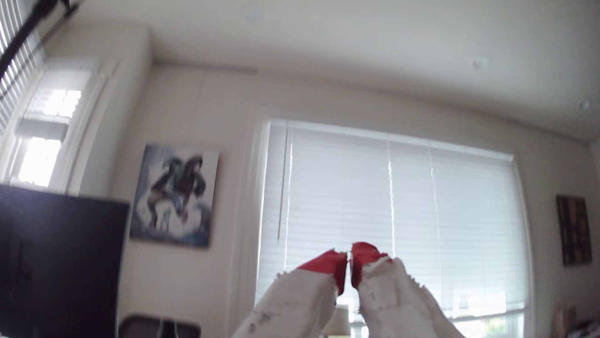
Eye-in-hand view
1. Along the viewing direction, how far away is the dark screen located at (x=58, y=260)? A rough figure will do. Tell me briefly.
Approximately 0.49 m.
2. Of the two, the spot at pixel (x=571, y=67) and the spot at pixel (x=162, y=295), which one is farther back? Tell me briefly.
I'd go with the spot at pixel (x=571, y=67).
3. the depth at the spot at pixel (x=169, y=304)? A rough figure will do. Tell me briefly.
1.04 m from the camera.
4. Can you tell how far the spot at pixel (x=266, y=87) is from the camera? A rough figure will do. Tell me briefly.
I'd say 1.47 m.
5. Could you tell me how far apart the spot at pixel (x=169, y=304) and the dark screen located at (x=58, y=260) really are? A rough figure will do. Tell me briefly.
Around 0.60 m, point to point.
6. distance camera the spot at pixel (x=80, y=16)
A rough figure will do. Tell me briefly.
1.15 m.
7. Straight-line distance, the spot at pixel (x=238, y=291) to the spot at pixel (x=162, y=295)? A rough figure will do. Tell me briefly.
Somewhere around 0.24 m.
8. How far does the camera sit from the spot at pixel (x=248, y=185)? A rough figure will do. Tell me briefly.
It's roughly 1.27 m from the lens.
